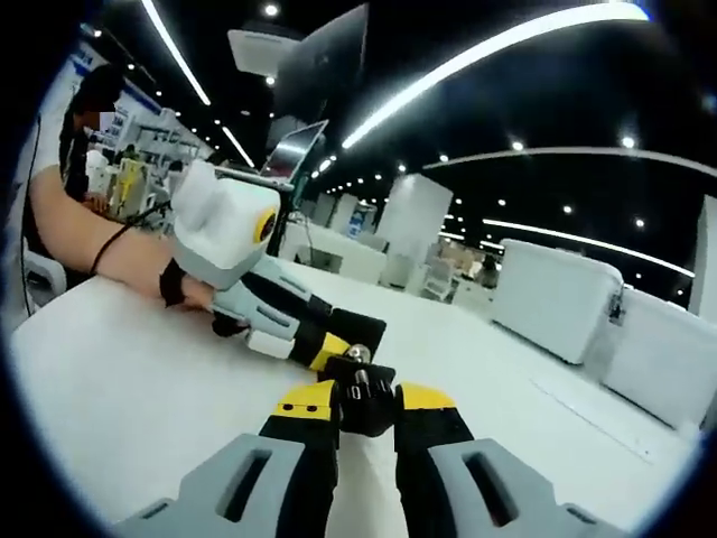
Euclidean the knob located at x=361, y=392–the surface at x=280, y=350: 2.7 in.
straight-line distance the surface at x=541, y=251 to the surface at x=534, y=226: 180.0 in.
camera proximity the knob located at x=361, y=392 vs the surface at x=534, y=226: The knob located at x=361, y=392.
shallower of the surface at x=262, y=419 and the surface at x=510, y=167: The surface at x=262, y=419.
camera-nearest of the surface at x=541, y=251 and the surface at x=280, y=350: The surface at x=280, y=350.
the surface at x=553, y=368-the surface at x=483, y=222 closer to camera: The surface at x=553, y=368.
